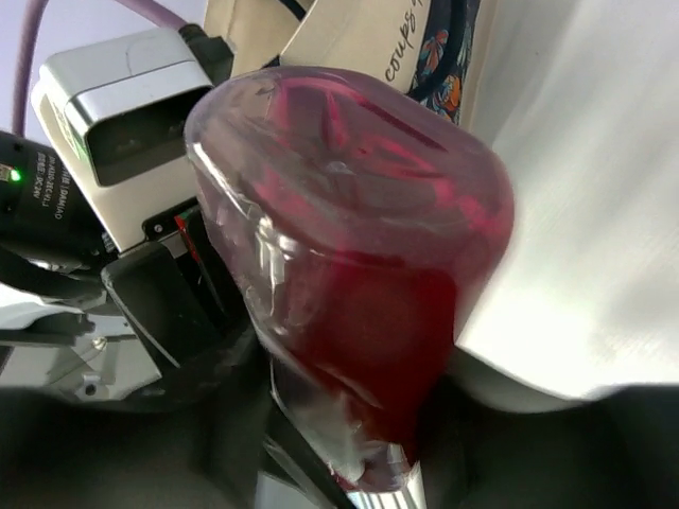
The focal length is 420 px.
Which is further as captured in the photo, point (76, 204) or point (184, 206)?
point (76, 204)

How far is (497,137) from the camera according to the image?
0.41 metres

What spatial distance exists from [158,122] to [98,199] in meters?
0.04

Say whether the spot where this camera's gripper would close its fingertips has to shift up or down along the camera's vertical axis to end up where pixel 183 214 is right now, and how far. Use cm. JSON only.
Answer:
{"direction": "up", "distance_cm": 3.6}

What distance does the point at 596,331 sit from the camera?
0.988 feet

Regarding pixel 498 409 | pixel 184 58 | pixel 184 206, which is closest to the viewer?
pixel 498 409

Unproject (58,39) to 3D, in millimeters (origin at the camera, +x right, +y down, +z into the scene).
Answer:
(-410, -316, 591)

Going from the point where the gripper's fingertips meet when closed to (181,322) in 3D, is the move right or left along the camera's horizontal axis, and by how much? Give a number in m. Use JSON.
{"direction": "left", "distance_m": 0.058}

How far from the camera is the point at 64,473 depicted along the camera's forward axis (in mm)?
41

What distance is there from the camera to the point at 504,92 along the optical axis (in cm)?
40.8

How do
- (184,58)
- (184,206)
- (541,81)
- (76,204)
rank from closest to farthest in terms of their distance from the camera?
1. (184,58)
2. (184,206)
3. (76,204)
4. (541,81)

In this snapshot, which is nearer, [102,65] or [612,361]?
[102,65]

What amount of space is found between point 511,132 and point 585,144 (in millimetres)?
79

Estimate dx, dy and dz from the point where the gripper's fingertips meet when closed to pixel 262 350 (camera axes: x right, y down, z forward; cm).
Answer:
(-2.0, 0.6, -3.5)

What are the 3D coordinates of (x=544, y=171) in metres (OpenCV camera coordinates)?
(0.173, -0.076, 0.356)

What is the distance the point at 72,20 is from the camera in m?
0.58

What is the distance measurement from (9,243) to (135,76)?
0.12m

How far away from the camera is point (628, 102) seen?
0.30 m

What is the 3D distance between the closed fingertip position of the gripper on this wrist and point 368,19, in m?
0.20

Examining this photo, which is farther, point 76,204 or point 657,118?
point 657,118

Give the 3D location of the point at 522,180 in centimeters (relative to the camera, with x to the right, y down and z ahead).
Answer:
(16.3, -7.1, 37.6)

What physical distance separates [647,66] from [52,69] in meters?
0.36

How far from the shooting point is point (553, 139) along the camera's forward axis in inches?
13.91

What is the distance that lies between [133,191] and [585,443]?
14.8 centimetres

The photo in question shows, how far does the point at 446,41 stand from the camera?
1.100 ft

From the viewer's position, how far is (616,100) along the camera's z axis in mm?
310

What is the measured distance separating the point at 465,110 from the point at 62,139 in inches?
15.65
